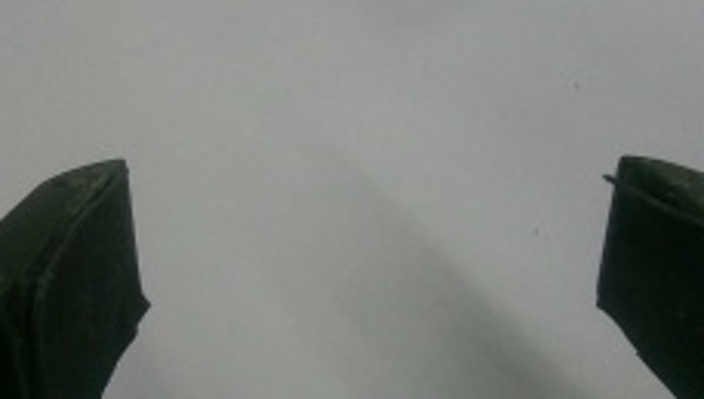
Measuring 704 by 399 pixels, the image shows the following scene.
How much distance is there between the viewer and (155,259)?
0.17 metres

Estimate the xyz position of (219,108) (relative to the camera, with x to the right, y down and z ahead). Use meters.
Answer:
(-0.038, -0.026, 0.190)

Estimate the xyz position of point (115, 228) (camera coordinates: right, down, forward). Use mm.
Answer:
(-32, 4, 89)

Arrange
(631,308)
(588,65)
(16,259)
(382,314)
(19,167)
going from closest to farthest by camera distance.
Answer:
(16,259), (631,308), (382,314), (588,65), (19,167)

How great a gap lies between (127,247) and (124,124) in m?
0.11

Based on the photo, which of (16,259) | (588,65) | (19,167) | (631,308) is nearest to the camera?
(16,259)

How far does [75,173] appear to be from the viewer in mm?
92

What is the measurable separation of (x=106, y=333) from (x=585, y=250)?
0.346ft

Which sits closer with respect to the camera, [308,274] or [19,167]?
[308,274]

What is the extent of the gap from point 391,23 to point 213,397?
0.371 ft

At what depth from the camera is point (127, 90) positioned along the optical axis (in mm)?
200

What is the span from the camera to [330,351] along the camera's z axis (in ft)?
0.49

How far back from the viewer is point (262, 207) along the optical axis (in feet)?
0.56

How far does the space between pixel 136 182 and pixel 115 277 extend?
0.10 meters

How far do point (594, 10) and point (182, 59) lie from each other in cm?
11.8

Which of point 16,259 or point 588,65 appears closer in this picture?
point 16,259

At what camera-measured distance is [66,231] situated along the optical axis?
76 millimetres

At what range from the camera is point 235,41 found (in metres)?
0.20

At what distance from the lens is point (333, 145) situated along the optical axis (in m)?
0.18

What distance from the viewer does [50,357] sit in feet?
0.23

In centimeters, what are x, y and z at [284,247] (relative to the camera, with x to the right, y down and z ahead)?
(-1.7, 1.2, 16.4)

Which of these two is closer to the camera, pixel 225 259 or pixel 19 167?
pixel 225 259

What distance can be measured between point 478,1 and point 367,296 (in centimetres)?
9.3
